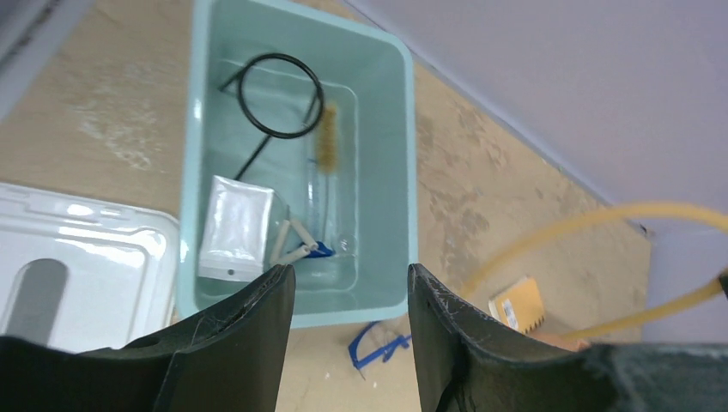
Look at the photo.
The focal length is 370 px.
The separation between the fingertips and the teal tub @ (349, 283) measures 30.7 cm.
